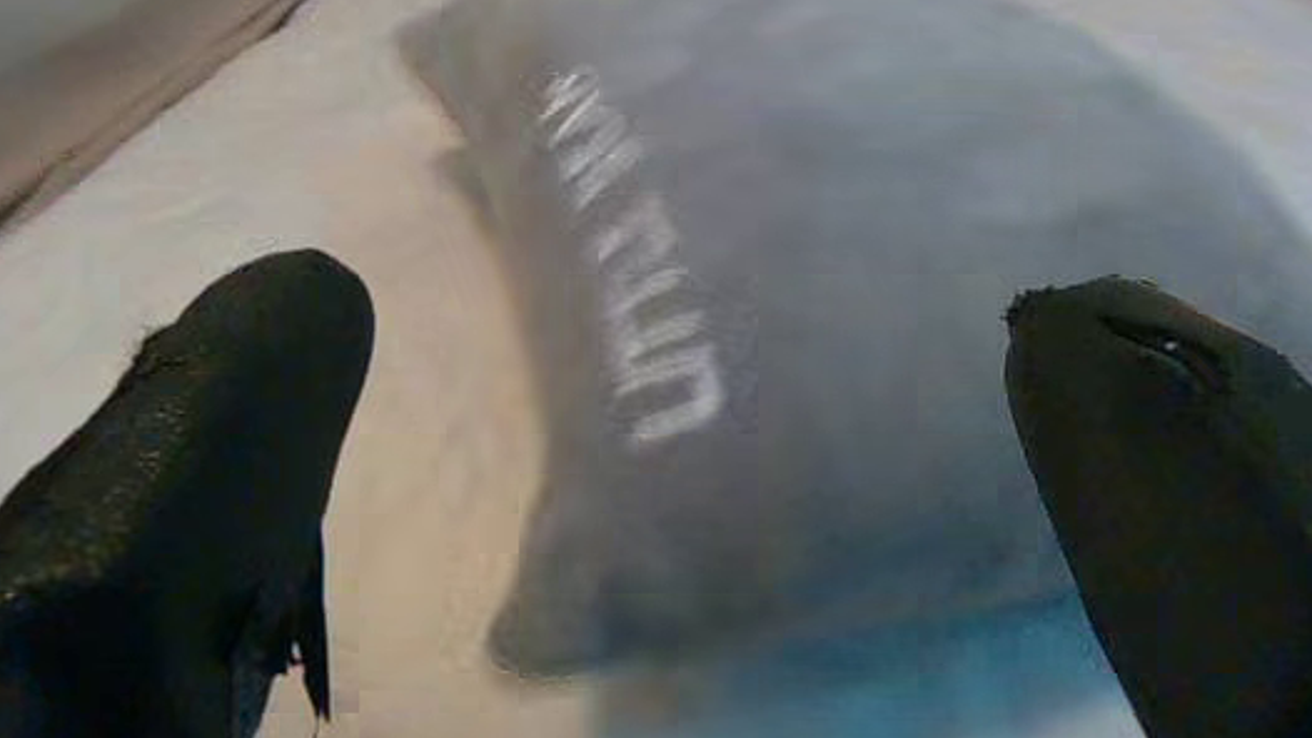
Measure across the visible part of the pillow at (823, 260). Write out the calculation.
Actual size ≈ 22.2 cm
Edge pixels: (523, 305), (1271, 194)
Size in the image = sqrt((1271 - 523)^2 + (305 - 194)^2) = 756 px
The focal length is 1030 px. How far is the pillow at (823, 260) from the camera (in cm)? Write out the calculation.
Depth = focal length * actual size / size in the image = 1030 * 22.2 / 756 = 30.2 cm
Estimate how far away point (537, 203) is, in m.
0.339
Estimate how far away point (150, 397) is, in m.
0.073
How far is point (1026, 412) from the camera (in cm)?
9.9
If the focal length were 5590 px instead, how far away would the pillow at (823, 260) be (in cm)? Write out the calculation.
Depth = focal length * actual size / size in the image = 5590 * 22.2 / 756 = 164.2 cm
